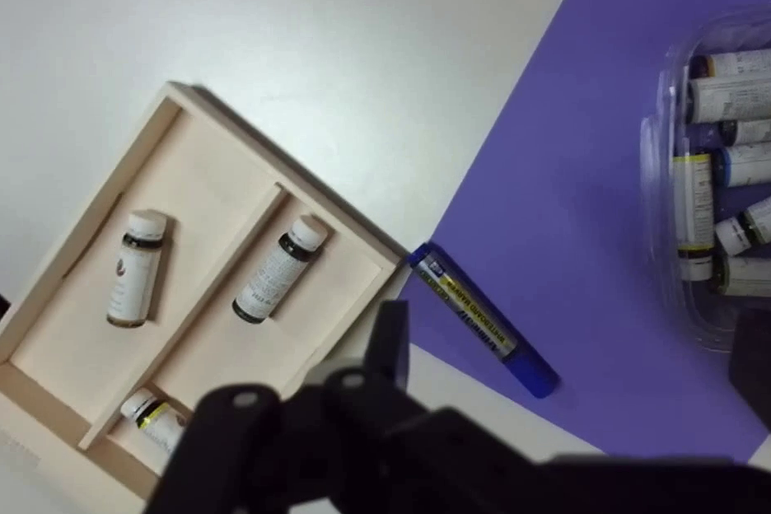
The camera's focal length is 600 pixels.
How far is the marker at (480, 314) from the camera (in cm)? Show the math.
Actual size: about 12.9 cm
Opposite edges: (417, 248), (552, 390)
Size in pixels = sqrt((552 - 417)^2 + (390 - 248)^2) = 196 px
Depth = focal length * actual size / size in pixels = 600 * 12.9 / 196 = 39.5 cm
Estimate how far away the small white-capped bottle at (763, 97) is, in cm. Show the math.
Actual size: about 2.3 cm
Opposite edges: (761, 72), (765, 117)
Size in pixels = sqrt((765 - 761)^2 + (117 - 72)^2) = 45 px
Depth = focal length * actual size / size in pixels = 600 * 2.3 / 45 = 30.7 cm
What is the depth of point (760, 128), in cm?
33.9
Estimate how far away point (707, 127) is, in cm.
34.6
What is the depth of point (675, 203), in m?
0.36
